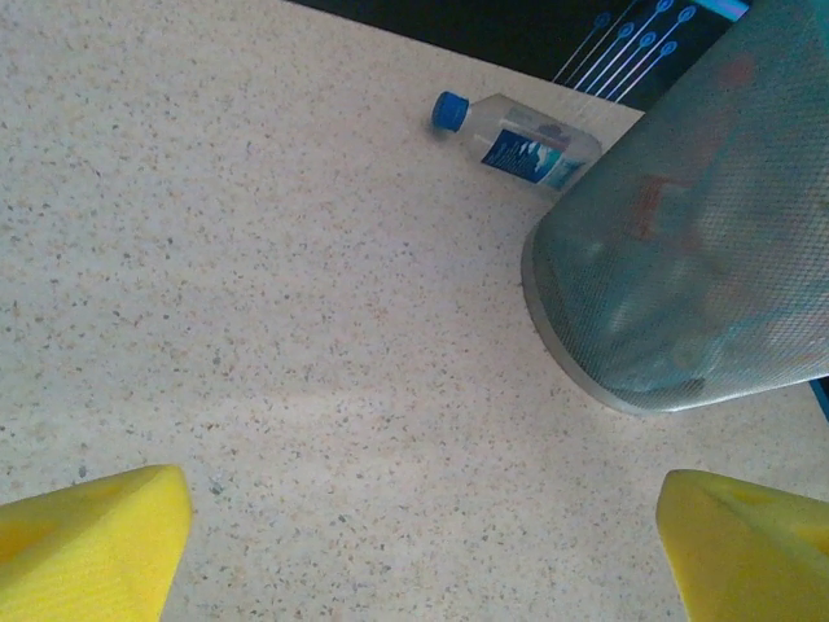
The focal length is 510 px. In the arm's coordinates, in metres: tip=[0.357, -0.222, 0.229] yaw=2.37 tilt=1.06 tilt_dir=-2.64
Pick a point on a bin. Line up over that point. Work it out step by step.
Bin: at (687, 259)
Going straight down, the gripper lands at: (229, 556)
Offset right in the picture ≈ 0.215 m
Offset up in the picture ≈ 0.163 m
Picture right, in the arm's axes = (cos(yaw), sin(yaw)) = (cos(2.37), sin(2.37)) = (-0.717, 0.697)
Picture up, in the arm's axes = (-sin(yaw), cos(yaw)) = (-0.697, -0.717)
Move = offset right × picture right + offset up × picture up = 0.215 × (-0.717, 0.697) + 0.163 × (-0.697, -0.717) = (-0.268, 0.033) m
Target = tip + move = (0.357, -0.222) + (-0.268, 0.033) = (0.089, -0.189) m
Length of the move = √((-0.268)² + 0.033²) = 0.270 m
Lined up to begin with (within 0.02 m)? 0.270 ≥ 0.02, so no
